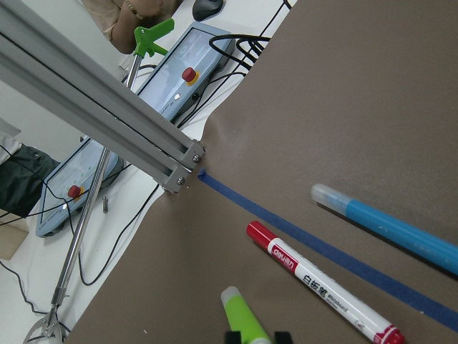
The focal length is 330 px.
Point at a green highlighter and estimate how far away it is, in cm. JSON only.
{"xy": [242, 319], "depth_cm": 20.2}
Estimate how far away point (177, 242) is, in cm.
36.4
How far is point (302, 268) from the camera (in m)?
0.246
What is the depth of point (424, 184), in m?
0.237
